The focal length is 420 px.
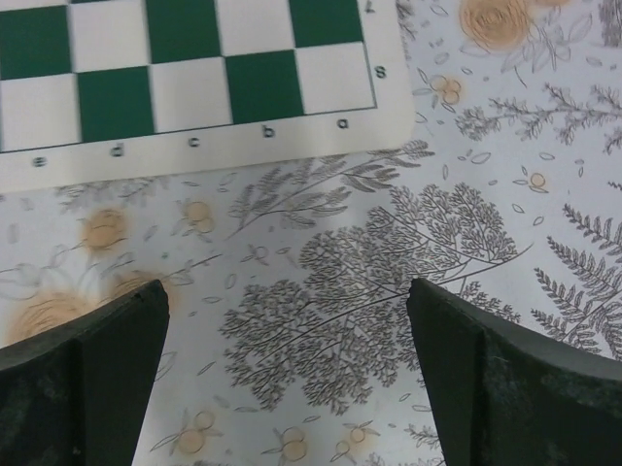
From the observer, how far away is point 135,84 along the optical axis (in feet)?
0.67

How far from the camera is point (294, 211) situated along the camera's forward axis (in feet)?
0.68

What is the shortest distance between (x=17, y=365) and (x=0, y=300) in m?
0.14

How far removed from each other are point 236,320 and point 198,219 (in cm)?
5.2

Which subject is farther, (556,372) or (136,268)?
(136,268)

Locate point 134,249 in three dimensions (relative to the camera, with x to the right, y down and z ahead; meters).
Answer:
(-0.084, 0.008, 0.195)

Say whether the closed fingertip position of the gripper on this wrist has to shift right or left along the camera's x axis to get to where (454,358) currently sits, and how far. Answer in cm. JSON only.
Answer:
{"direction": "right", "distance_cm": 4.5}

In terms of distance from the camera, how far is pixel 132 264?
19.4 centimetres

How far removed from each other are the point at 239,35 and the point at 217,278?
0.12 meters

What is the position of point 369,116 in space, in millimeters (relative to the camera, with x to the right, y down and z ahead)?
(30, -59, 217)

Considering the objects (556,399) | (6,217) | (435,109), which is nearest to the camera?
(556,399)

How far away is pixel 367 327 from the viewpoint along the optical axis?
0.20m

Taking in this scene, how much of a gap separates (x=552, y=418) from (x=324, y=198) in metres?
0.15

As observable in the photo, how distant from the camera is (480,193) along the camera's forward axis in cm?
21.9

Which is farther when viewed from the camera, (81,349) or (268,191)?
(268,191)

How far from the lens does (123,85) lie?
0.20m

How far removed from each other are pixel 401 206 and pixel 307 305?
0.224 feet

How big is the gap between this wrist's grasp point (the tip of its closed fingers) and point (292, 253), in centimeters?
5.6

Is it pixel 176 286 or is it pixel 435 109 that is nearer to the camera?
pixel 176 286

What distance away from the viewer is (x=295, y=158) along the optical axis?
21.0 cm

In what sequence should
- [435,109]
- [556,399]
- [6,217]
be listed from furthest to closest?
[435,109] > [6,217] > [556,399]

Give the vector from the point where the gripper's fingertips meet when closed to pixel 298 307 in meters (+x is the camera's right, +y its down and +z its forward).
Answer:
(0.002, 0.015, 0.052)

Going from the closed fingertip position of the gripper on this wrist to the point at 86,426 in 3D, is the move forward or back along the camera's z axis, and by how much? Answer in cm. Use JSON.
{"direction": "back", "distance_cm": 6.1}

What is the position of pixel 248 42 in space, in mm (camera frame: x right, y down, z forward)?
(-32, -98, 215)

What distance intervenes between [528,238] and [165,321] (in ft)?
0.59

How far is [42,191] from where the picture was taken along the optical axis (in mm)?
194

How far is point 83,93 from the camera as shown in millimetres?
202
